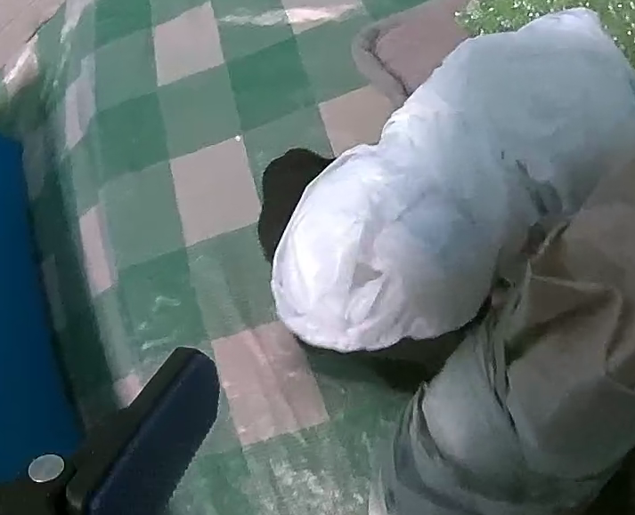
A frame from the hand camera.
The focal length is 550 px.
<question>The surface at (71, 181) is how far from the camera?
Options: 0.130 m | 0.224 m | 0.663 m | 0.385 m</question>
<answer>0.224 m</answer>
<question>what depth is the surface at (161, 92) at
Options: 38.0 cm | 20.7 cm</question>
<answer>20.7 cm</answer>
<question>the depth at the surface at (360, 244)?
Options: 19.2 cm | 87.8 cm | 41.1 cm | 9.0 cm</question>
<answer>9.0 cm</answer>
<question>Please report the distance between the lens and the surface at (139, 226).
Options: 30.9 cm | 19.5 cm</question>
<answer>19.5 cm</answer>
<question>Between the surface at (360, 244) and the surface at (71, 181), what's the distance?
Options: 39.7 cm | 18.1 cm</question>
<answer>18.1 cm</answer>
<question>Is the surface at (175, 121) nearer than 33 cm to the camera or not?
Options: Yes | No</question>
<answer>Yes</answer>
